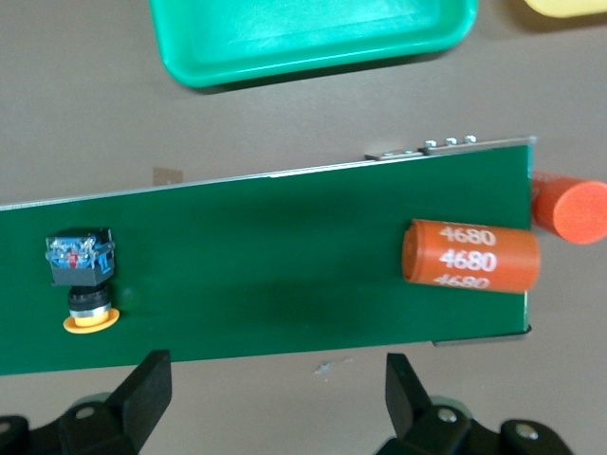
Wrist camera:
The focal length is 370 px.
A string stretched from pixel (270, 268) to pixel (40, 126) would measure 10.4 inches.
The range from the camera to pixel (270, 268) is 11.4 inches.
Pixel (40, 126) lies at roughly 13.5 inches from the camera.
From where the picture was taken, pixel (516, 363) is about 14.8 inches away.
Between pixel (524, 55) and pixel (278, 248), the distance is 10.3 inches.
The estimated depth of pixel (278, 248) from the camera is 11.2 inches.
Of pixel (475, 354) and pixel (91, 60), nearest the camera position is pixel (91, 60).
